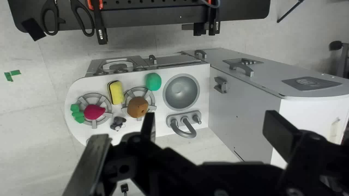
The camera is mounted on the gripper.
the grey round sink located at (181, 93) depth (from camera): 860 mm
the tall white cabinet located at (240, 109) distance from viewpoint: 674 mm
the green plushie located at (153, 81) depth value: 763 mm
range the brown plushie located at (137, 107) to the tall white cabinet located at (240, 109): 368 mm
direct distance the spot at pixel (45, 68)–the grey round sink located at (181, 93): 759 mm
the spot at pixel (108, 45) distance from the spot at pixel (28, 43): 382 mm
